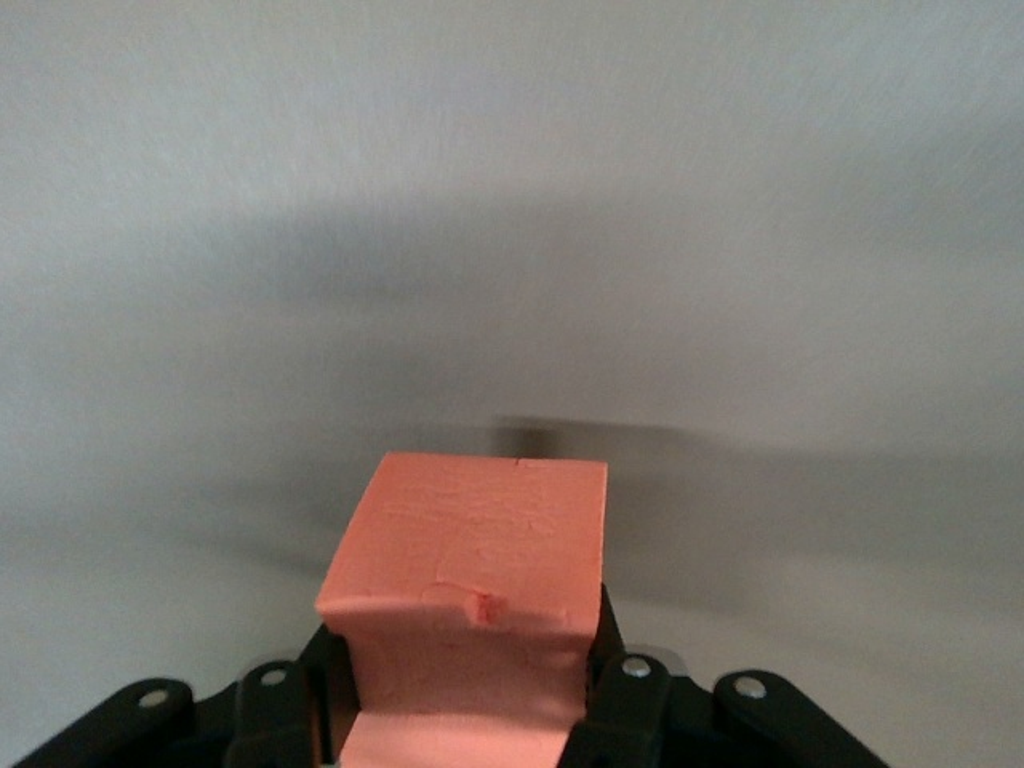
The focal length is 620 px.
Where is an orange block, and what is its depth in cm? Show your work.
Location: (460, 592)
Edges: (317, 607), (596, 620)
Size in the image = √((596 − 317)² + (620 − 607)²) = 279 px
Real size ≈ 5.6 cm
Distance = focal length × real size / size in the image = 620 × 5.6 / 279 = 12.4 cm
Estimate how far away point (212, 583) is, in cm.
27.6
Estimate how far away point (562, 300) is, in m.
0.200
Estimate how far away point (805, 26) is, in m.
0.161
